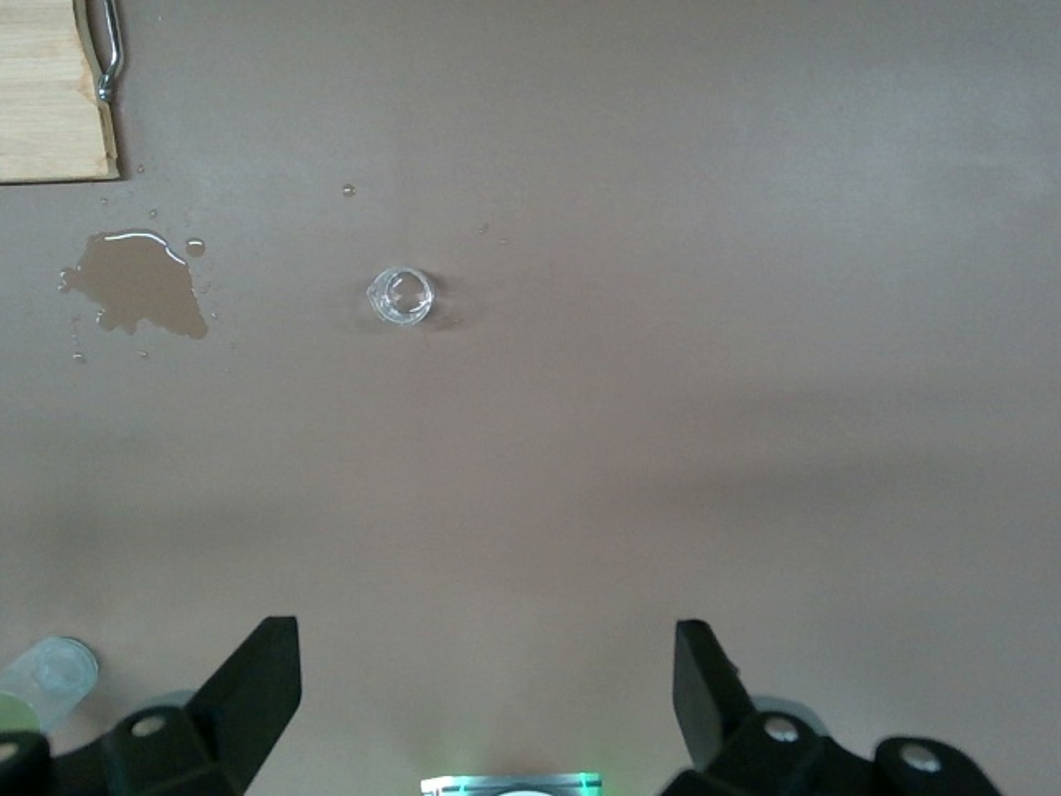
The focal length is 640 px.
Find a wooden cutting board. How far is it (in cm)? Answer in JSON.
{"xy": [57, 133], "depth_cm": 52.5}
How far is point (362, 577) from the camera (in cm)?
64.1
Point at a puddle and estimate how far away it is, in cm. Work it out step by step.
Position in the image: (130, 272)
Opposite edges: (62, 274), (191, 287)
Size in the image = √((191 − 62)² + (287 − 274)²) = 130 px
Actual size ≈ 11.4 cm
Depth = focal length × actual size ÷ size in the image = 640 × 11.4 ÷ 130 = 56.1 cm
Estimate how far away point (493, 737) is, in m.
0.687
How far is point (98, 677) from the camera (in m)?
0.661
